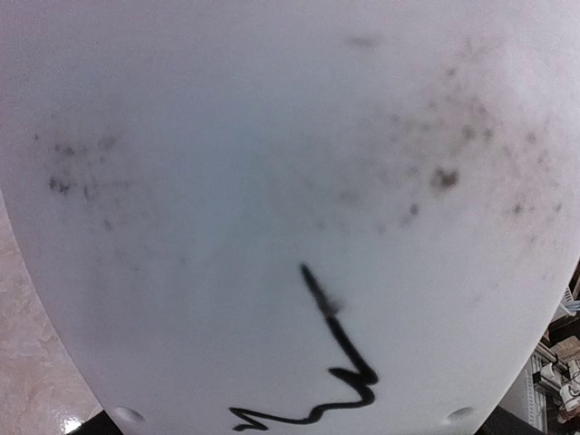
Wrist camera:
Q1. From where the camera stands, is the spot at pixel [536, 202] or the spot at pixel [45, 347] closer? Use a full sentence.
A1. Of the spot at pixel [536, 202] and the spot at pixel [45, 347], nearest the camera position is the spot at pixel [536, 202].

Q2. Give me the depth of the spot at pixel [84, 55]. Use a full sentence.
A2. The image puts the spot at pixel [84, 55] at a depth of 2.8cm.

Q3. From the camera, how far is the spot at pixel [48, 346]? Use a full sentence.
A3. As far as I can tell, the spot at pixel [48, 346] is 25.1cm from the camera.

